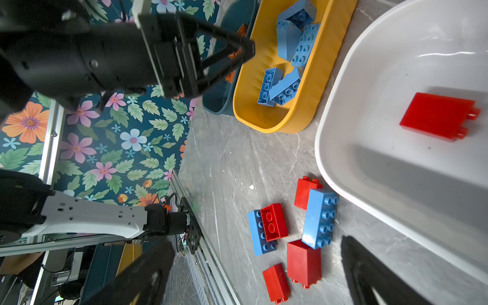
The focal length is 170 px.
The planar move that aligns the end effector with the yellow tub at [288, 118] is 5 centimetres right and 2 centimetres up.
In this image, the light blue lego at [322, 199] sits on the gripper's right.
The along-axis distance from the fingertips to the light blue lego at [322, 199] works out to 10 centimetres.
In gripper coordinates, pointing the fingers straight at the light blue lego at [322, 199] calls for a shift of 8 centimetres right and 6 centimetres down.
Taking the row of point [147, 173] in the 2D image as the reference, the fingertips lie below it.
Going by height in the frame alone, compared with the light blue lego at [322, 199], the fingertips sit lower.
